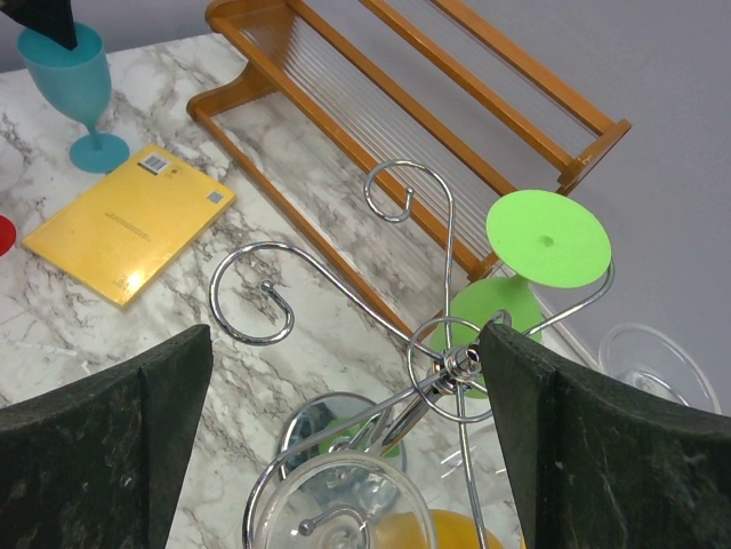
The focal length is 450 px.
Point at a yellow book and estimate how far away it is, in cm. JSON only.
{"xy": [118, 235], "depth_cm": 55.5}
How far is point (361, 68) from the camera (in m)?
0.607
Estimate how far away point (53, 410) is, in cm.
7.9
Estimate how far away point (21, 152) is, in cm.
59.7
